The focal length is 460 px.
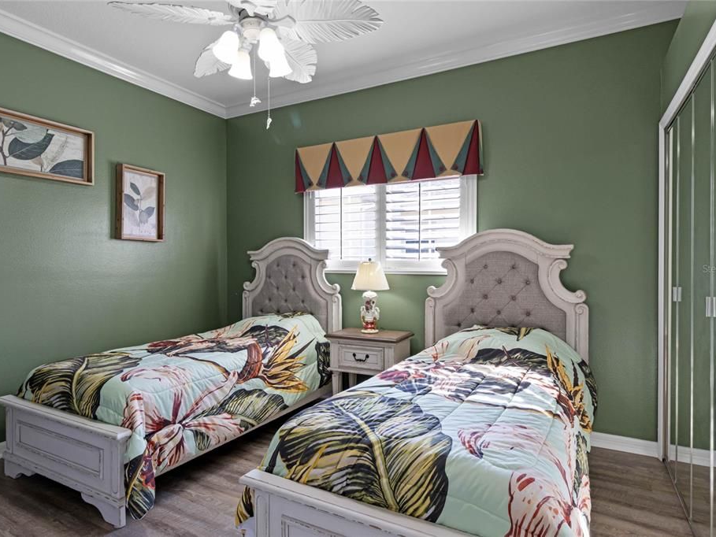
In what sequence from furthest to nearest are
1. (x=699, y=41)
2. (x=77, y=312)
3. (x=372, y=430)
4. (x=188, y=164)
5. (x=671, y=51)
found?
1. (x=188, y=164)
2. (x=77, y=312)
3. (x=671, y=51)
4. (x=699, y=41)
5. (x=372, y=430)

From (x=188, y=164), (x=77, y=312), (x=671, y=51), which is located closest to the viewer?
(x=671, y=51)

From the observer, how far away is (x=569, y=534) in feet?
4.26

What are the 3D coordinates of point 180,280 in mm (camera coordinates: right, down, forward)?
(-1627, 112, 4199)

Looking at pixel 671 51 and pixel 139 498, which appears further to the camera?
pixel 671 51

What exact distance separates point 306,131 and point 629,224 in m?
2.68

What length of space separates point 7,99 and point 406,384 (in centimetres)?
309

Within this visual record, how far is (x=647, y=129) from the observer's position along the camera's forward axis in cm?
296

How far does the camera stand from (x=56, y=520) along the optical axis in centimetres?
218

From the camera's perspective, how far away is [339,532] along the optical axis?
1.55 m

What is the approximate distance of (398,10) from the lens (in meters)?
2.93

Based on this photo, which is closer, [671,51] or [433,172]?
[671,51]

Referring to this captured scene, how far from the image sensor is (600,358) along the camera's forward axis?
3085 millimetres

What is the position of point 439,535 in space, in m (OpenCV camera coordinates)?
(0.24, 0.79, 1.39)

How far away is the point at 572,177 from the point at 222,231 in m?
3.18

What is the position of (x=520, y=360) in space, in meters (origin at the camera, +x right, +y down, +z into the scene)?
(0.92, 0.52, 2.67)

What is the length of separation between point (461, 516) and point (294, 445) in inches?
25.6

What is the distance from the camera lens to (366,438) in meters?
1.66

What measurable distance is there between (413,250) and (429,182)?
55 cm

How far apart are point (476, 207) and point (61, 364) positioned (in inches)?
115

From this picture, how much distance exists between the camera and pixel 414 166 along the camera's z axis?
12.0 ft

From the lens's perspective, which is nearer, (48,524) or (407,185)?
(48,524)

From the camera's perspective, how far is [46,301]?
10.3ft
